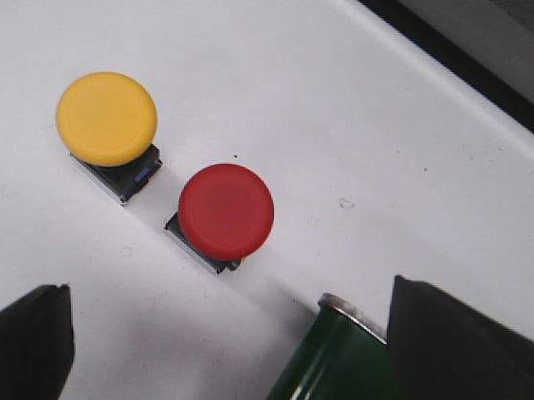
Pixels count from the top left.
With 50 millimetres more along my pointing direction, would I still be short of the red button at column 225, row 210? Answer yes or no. Yes.
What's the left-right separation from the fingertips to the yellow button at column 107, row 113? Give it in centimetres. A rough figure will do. 5 centimetres to the left.
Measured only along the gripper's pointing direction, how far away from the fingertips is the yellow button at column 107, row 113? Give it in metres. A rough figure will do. 0.09 metres.
